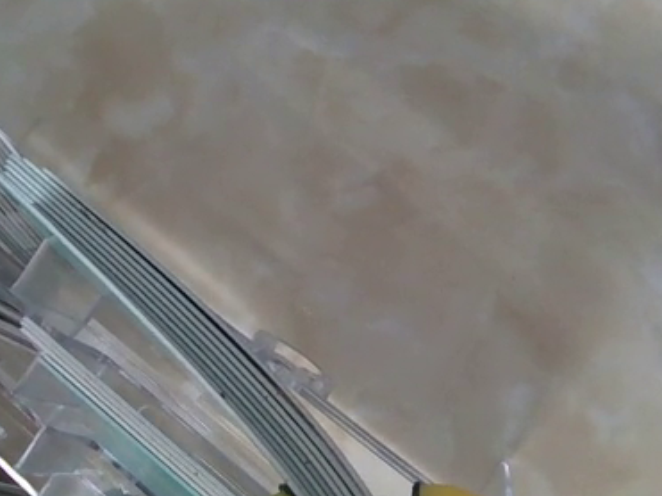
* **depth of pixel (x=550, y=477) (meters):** 0.197
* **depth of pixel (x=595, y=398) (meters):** 0.197
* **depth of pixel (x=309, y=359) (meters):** 0.219
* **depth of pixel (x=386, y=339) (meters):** 0.214
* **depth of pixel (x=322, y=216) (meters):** 0.226
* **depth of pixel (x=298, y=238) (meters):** 0.227
